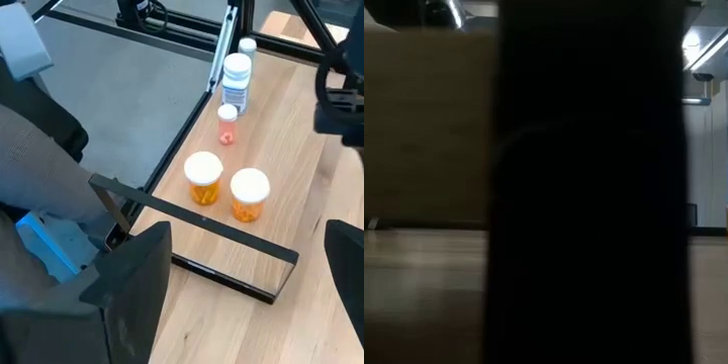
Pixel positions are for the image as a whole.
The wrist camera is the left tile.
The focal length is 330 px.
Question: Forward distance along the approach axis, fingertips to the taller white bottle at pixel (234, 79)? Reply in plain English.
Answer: Ignoring sideways offset, the taller white bottle at pixel (234, 79) is ahead of the fingertips along the gripper's axis by 38.9 cm.

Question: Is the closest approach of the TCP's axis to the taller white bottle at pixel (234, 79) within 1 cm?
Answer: nope

